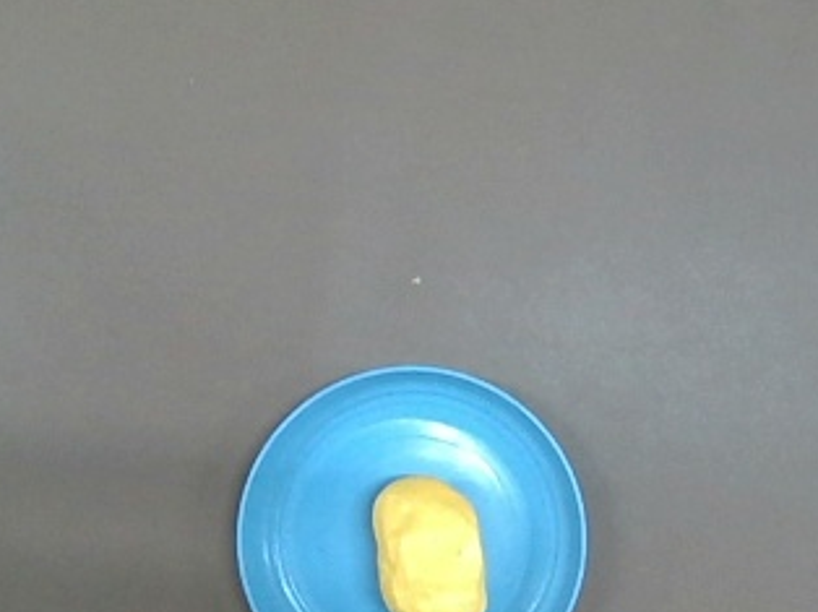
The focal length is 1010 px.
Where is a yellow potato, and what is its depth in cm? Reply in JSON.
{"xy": [433, 571], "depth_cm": 54.1}
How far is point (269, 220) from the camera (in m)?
0.582
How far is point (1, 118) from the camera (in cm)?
58.1
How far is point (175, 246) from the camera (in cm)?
58.3
